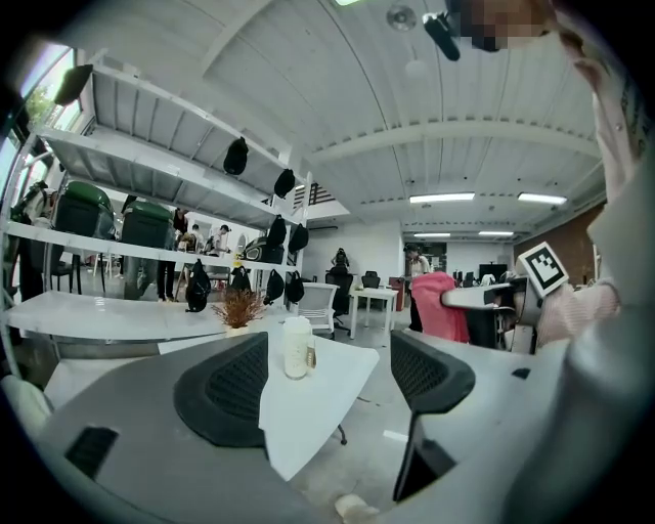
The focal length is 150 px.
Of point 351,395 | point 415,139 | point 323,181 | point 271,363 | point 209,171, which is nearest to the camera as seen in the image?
point 351,395

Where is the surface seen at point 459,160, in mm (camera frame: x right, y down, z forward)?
(2044, -1584, 1783)

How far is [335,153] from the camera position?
6.656ft

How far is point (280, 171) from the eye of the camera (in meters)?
1.21

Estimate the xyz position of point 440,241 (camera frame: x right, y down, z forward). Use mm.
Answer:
(4057, -679, 4997)

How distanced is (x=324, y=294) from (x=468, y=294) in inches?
56.23

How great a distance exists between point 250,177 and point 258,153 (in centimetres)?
43.2

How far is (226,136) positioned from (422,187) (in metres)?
3.36

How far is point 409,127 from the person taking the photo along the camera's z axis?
1465mm

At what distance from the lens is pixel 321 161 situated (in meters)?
2.23

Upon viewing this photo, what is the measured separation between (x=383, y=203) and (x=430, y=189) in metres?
1.17

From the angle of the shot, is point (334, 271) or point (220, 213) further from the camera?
point (334, 271)

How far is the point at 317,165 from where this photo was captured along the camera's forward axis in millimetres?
2380

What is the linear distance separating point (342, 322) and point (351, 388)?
7.089 ft

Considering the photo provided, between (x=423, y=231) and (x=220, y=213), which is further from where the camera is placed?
(x=423, y=231)

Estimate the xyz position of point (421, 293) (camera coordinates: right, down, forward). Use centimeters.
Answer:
(15.4, 5.8, 23.8)

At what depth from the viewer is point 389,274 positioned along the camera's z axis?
14.606 feet

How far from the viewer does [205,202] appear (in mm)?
928

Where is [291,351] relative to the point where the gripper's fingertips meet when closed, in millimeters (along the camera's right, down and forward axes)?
(-124, 218, 298)

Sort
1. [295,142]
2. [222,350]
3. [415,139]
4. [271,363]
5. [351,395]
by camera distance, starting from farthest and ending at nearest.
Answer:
[295,142], [415,139], [271,363], [351,395], [222,350]

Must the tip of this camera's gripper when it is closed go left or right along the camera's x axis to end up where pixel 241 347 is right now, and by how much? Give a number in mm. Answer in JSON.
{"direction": "left", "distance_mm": 51}

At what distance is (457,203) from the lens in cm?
302.1

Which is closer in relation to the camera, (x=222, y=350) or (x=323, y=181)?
(x=222, y=350)

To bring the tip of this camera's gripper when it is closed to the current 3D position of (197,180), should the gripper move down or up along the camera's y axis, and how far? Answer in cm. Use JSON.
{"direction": "up", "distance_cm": 47.7}

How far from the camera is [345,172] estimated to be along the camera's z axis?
2.73 metres

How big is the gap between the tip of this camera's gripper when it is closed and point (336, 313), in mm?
2151

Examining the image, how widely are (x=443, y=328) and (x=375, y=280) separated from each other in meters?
3.94
